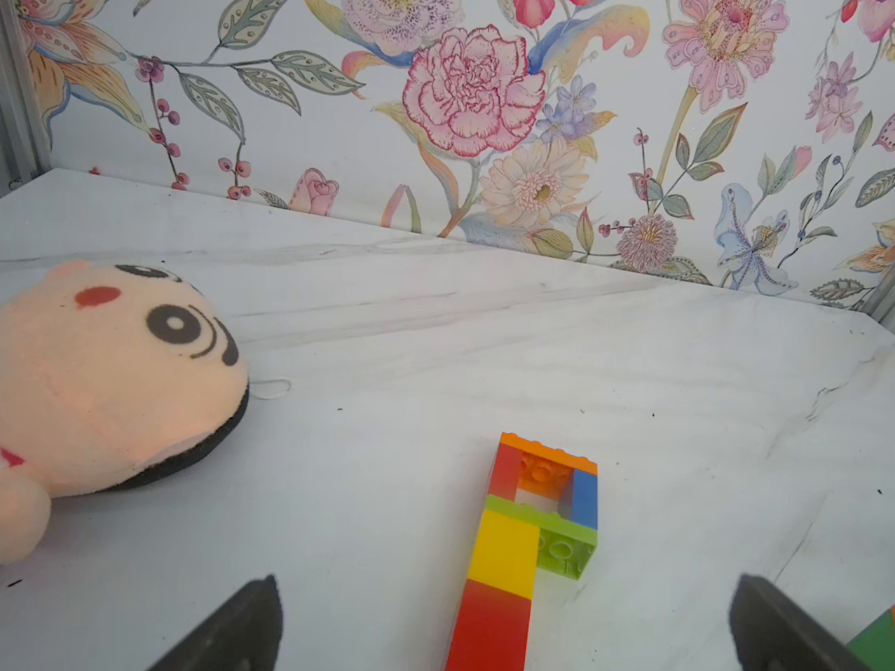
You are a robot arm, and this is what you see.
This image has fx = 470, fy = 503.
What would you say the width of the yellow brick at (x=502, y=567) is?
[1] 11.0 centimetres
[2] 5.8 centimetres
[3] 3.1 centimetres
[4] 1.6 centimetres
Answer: [3] 3.1 centimetres
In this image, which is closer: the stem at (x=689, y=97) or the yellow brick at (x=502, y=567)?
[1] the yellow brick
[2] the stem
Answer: [1] the yellow brick
